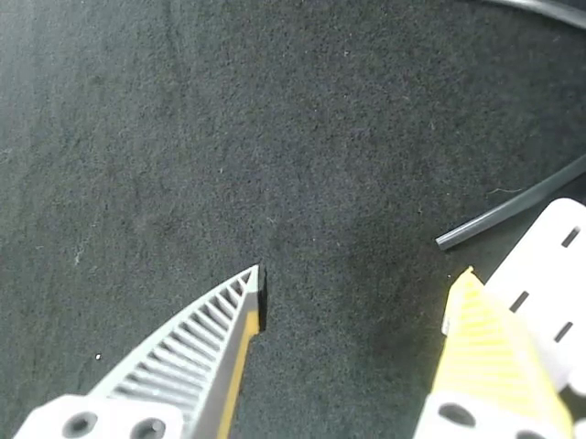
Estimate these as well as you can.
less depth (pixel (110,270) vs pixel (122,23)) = pixel (110,270)
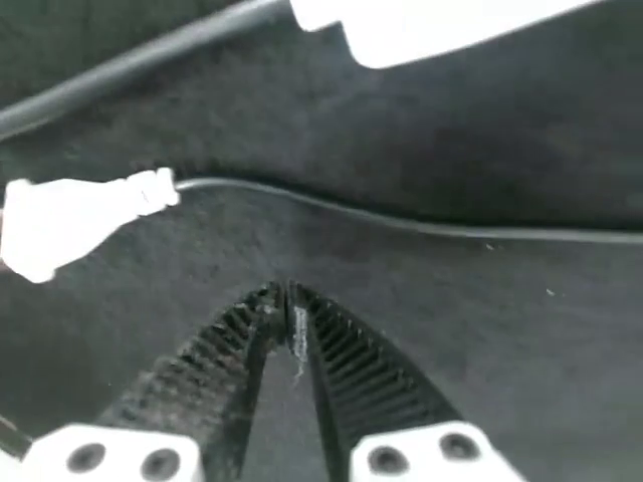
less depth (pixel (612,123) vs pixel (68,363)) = pixel (612,123)
